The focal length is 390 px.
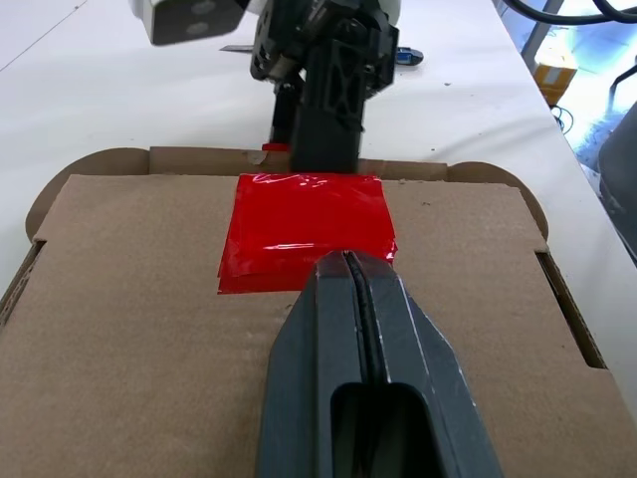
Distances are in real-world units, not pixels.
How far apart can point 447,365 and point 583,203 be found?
211 millimetres

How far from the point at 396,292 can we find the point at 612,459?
58 millimetres

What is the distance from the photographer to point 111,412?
0.082 metres

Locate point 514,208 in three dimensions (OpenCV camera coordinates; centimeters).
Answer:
(6.4, -1.0, 12.7)

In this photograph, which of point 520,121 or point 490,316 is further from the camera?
point 520,121

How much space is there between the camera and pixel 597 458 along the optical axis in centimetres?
8.0

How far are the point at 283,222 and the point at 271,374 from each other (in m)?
0.060

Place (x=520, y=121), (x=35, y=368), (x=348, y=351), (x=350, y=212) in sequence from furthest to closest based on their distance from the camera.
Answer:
(x=520, y=121), (x=350, y=212), (x=35, y=368), (x=348, y=351)

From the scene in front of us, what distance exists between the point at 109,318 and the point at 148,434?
0.032 m

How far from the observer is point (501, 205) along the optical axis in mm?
128

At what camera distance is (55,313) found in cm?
9.7

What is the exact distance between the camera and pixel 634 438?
82 mm

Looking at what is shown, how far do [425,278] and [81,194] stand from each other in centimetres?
11.0

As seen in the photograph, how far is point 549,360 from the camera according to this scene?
0.308 ft

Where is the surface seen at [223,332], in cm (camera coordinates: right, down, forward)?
(-2.3, 2.2, 9.5)

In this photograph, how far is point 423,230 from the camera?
11.9 centimetres

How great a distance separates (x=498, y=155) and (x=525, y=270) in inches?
6.20

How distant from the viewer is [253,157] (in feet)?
0.537

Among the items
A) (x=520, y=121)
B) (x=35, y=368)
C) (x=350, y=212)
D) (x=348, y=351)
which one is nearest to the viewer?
(x=348, y=351)

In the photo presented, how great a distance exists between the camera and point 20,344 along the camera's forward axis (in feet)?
0.298

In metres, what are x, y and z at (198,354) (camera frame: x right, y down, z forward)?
(-0.028, 0.026, 0.091)

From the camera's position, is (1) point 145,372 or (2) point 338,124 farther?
(2) point 338,124
